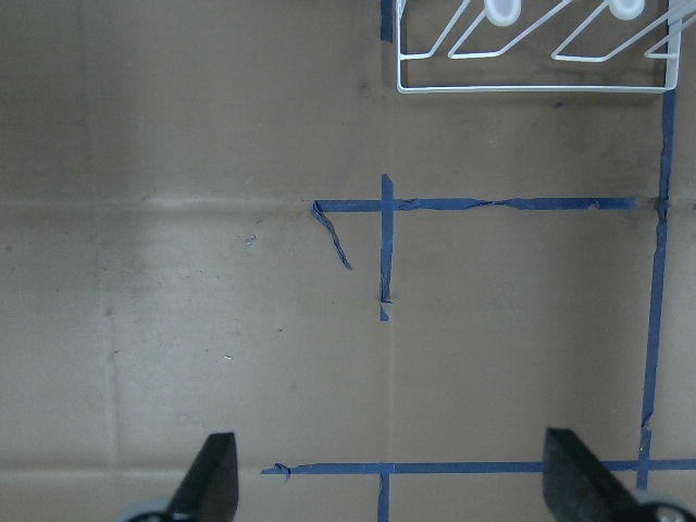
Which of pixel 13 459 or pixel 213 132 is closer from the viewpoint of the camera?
pixel 213 132

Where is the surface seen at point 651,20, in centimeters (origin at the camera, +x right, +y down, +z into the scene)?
(25.1, -20.1, 41.8)

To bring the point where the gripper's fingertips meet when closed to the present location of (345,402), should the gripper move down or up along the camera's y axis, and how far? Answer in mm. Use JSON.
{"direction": "down", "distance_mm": 71}

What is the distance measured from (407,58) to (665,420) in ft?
1.310

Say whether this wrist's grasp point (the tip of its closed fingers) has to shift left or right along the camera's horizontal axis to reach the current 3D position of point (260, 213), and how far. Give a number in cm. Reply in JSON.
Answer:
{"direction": "left", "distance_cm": 8.9}

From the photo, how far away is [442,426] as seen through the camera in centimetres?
46.3

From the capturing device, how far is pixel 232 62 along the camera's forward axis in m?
0.422

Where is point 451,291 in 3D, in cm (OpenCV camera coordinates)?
(9.0, 2.7, 44.7)

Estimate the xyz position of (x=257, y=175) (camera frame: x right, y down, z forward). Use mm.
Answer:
(-80, -73, 433)

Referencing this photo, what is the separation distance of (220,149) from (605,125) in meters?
0.328

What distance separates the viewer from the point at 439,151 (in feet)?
1.416

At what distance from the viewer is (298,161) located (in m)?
0.432

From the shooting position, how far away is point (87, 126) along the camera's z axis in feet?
1.401

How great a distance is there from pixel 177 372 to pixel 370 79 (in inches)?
12.07

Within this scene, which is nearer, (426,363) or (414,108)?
(414,108)

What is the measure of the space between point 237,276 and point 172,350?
0.090 meters

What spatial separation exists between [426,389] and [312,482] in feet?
0.450

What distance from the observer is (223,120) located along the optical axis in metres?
0.427

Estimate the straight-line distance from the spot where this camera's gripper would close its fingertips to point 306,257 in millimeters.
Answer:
293

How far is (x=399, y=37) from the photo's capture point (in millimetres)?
416

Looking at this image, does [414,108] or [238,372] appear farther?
[238,372]

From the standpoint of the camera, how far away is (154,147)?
16.93 inches

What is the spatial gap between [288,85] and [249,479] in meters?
0.354

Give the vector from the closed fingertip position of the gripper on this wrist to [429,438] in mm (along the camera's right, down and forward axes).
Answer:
(60, 105, 304)

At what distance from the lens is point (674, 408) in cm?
46.1
